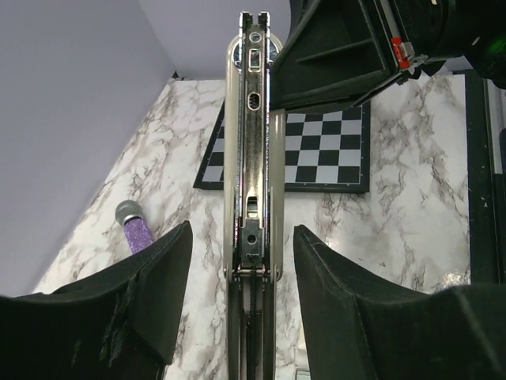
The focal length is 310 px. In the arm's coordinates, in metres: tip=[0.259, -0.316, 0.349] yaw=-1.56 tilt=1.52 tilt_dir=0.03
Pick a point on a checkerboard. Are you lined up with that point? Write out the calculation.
Checkerboard: at (327, 144)
Where the gripper would land if lowered straight down: (242, 234)
Error right in the picture ≈ 0.059 m
Error up in the picture ≈ 0.333 m
Picture right, in the arm's axes = (cos(yaw), sin(yaw)) = (cos(-1.56), sin(-1.56)) = (0.011, -1.000)
Picture up, in the arm's axes = (-sin(yaw), cos(yaw)) = (1.000, 0.011)
Move = error right × picture right + error up × picture up = 0.059 × (0.011, -1.000) + 0.333 × (1.000, 0.011) = (0.334, -0.055) m
New position = tip + move = (0.259, -0.316) + (0.334, -0.055) = (0.593, -0.371) m
Length of the move = √(0.334² + (-0.055)²) = 0.338 m
Lined up (within 0.02 m)? 0.338 ≥ 0.02, so no
